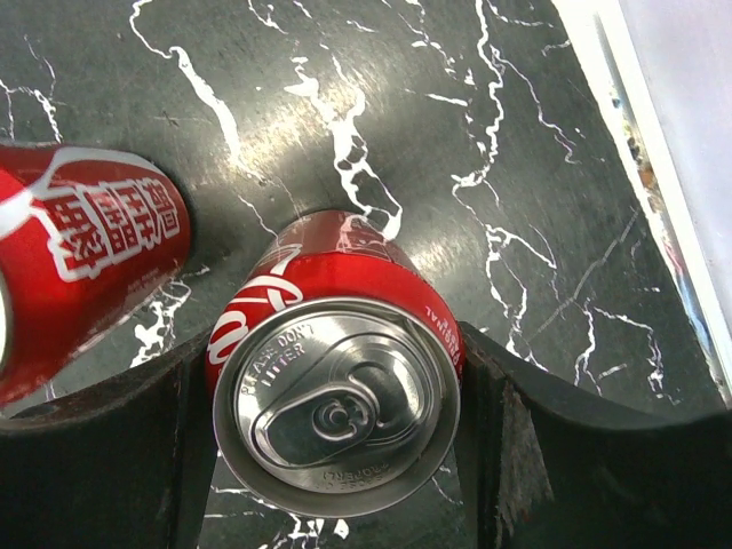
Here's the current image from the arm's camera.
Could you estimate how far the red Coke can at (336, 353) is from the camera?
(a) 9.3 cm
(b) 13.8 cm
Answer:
a
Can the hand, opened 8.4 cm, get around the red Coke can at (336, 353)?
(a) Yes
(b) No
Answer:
a
